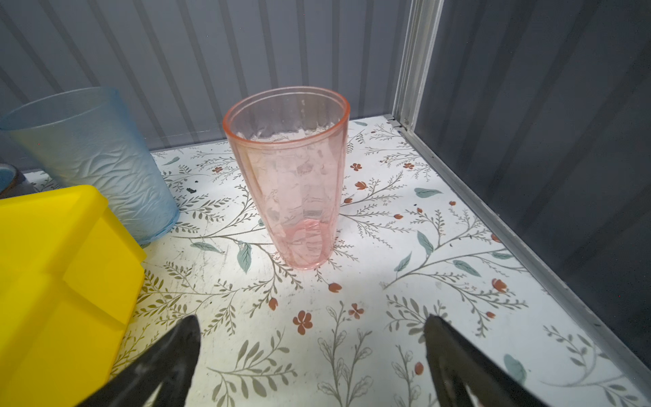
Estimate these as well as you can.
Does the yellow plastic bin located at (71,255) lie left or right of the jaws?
left
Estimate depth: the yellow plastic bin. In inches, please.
6 in
